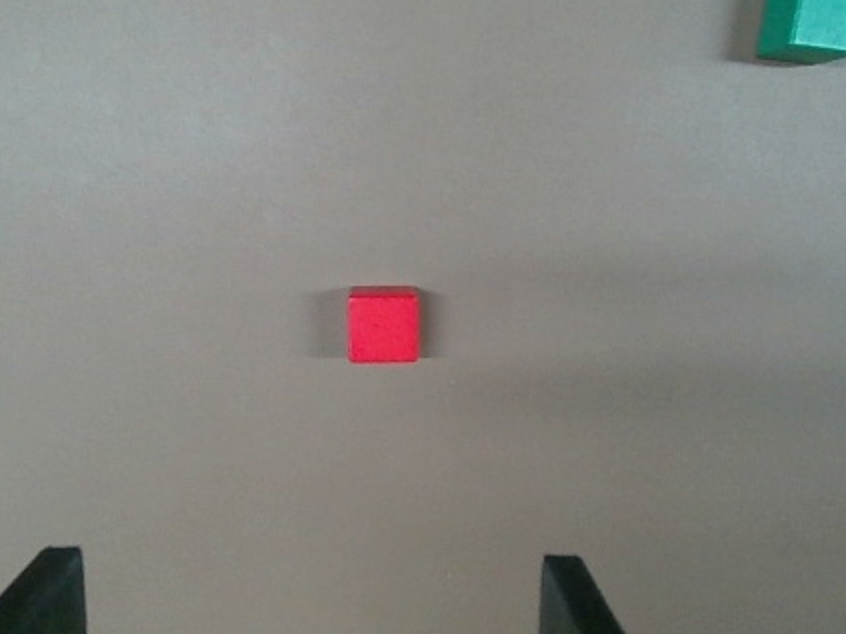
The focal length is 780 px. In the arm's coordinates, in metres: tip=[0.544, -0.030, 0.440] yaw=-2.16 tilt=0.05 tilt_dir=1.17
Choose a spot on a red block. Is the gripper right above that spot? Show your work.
Red block: pixel (387, 327)
Going straight down, the gripper lands at: (376, 340)
Gap right in the image ≈ 0.008 m
Gap up in the image ≈ 0.010 m
Image right, in the arm's axes = (cos(yaw), sin(yaw)) = (cos(-2.16), sin(-2.16)) = (-0.556, -0.831)
Image up, in the arm's axes = (-sin(yaw), cos(yaw)) = (0.831, -0.556)
Move = gap right × image right + gap up × image up = 0.008 × (-0.556, -0.831) + 0.010 × (0.831, -0.556) = (0.004, -0.012) m
New position = tip + move = (0.544, -0.030) + (0.004, -0.012) = (0.548, -0.042) m
Distance to move = √(0.004² + (-0.012)²) = 0.013 m
Lined up (within 0.02 m)? 0.013 < 0.02, so yes
